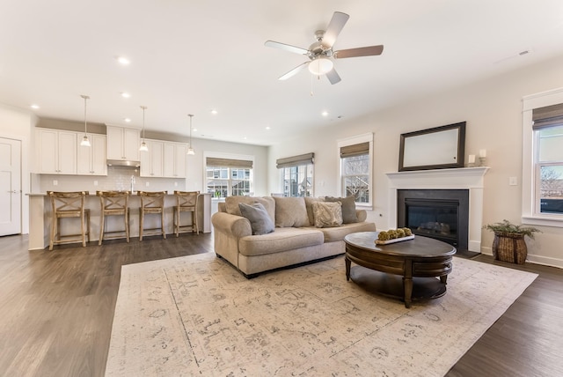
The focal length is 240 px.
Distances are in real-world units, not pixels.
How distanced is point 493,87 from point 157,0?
4539 mm

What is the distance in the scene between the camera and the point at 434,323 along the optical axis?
5.96 feet

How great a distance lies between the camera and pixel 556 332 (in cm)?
172

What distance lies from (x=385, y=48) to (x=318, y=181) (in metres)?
4.16

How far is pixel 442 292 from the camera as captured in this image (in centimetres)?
225

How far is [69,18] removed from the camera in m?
2.31

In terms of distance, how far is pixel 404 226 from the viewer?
15.1ft

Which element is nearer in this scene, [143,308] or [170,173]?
[143,308]

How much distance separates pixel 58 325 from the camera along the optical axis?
1.78m

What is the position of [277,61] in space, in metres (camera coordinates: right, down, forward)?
(-0.05, -1.65, 3.10)

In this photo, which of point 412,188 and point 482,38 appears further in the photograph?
point 412,188

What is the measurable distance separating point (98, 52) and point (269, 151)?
633cm

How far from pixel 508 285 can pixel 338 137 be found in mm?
4365

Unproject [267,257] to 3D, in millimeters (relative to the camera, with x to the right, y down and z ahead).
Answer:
(-157, 794, 2754)

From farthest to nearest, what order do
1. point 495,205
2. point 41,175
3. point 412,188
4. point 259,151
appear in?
point 259,151 > point 41,175 > point 412,188 > point 495,205

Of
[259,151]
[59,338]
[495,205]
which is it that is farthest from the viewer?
[259,151]

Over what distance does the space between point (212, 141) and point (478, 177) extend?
6900 millimetres

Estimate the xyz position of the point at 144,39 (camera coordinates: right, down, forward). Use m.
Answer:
(-1.50, -1.64, 2.63)

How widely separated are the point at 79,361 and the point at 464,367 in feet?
7.36

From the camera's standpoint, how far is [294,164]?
7520mm

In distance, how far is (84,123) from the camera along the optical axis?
5.97 metres

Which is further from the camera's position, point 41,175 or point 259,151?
point 259,151

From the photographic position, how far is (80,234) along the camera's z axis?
4.47 m
